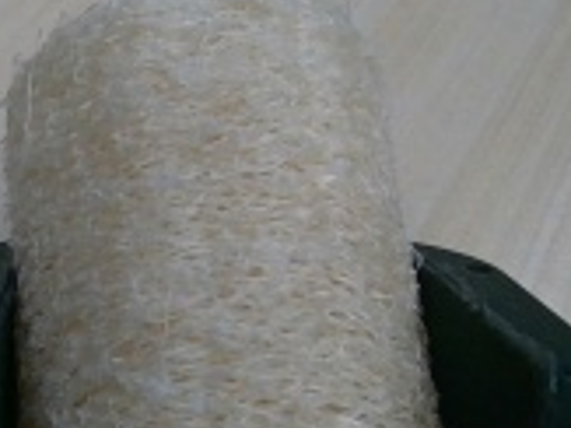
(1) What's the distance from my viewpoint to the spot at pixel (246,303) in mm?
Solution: 65 mm
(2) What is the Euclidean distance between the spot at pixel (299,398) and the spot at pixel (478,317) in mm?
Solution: 24 mm
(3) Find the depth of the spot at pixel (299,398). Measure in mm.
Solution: 63 mm
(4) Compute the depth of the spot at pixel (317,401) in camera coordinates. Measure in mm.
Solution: 64 mm
